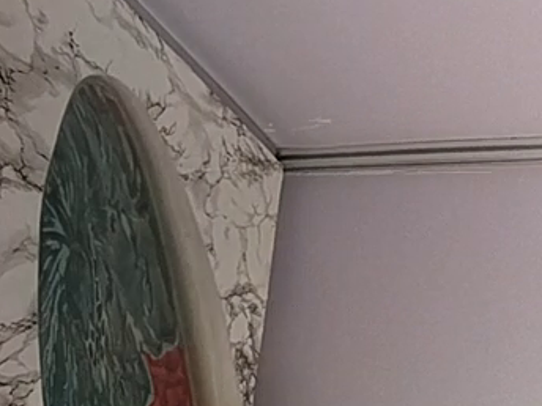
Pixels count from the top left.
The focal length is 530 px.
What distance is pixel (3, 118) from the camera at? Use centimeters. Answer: Roughly 34.1 centimeters
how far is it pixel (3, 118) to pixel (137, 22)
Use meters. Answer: Roughly 0.197 meters
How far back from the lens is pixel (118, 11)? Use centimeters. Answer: Roughly 45.8 centimeters
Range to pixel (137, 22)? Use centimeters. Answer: Roughly 48.7 centimeters
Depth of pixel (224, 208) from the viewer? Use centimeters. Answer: Roughly 64.8 centimeters
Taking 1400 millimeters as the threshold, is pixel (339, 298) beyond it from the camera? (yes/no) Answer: No
